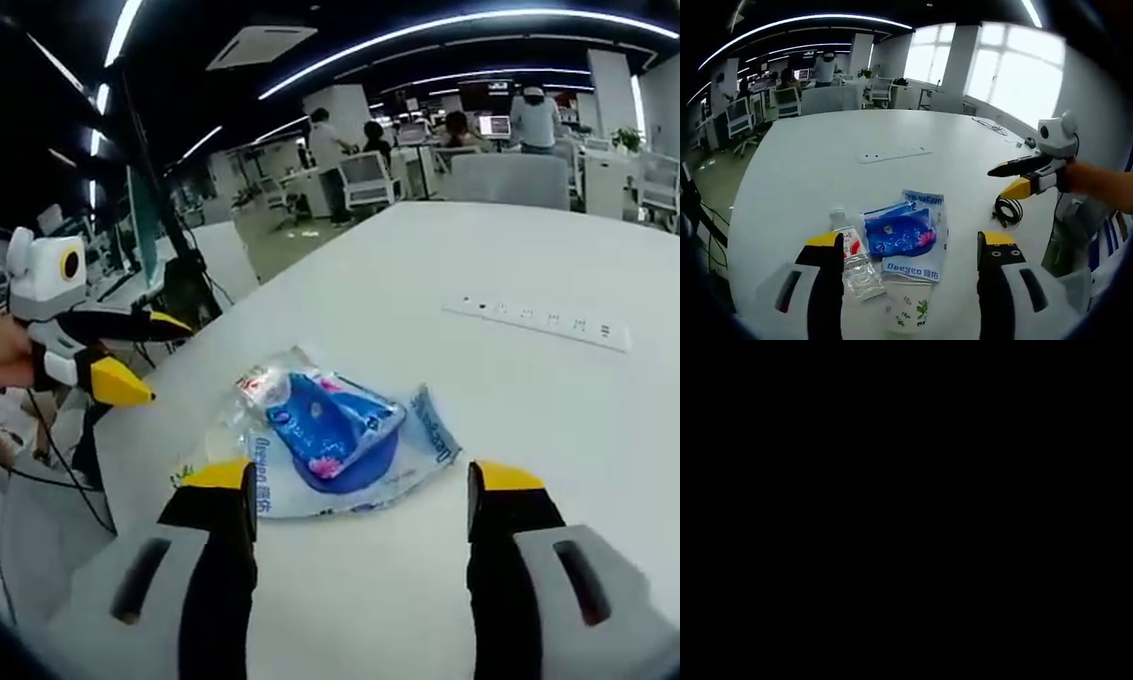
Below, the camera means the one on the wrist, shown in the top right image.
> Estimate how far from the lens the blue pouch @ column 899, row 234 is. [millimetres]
Estimated at 258 mm.
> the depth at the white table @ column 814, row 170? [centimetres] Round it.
37 cm from the camera.
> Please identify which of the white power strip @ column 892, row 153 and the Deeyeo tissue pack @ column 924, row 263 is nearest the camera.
Should be the Deeyeo tissue pack.
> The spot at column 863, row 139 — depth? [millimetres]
Looks like 571 mm.
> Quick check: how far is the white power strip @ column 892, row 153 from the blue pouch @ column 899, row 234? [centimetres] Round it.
Best guess: 32 cm.
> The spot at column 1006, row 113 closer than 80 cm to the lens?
No.
